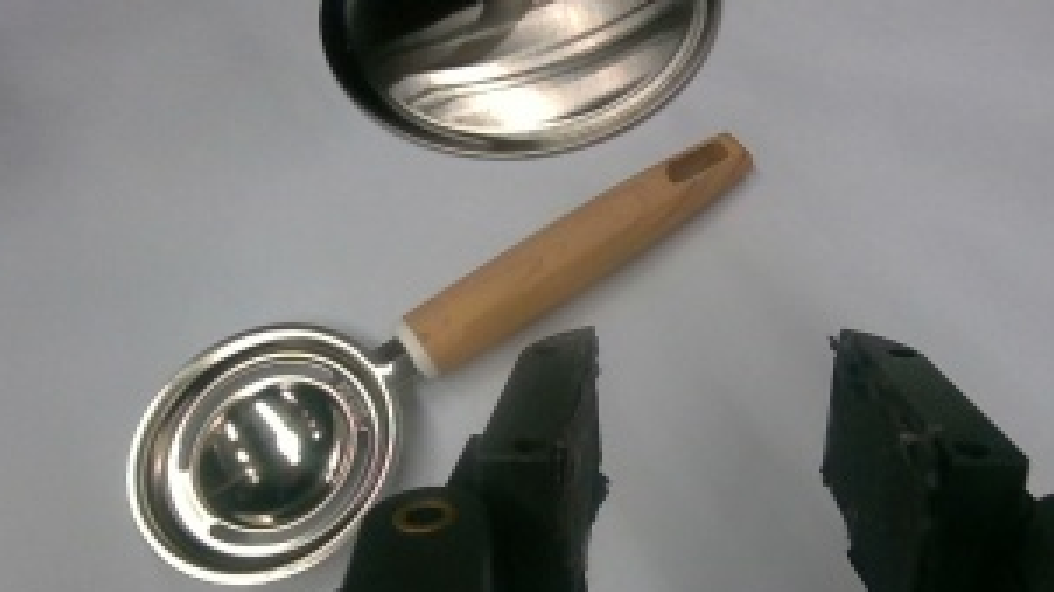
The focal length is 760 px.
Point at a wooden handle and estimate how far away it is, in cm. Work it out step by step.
Position in the image: (572, 253)
Endpoints: (411, 351), (743, 149)
Size in the image = √((743 − 411)² + (351 − 149)²) = 389 px
True size ≈ 11.9 cm
Distance from the camera = focal length × true size / size in the image = 760 × 11.9 / 389 = 23.2 cm
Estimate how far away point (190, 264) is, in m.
0.243
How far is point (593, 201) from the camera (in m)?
0.232
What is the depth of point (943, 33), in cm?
27.3
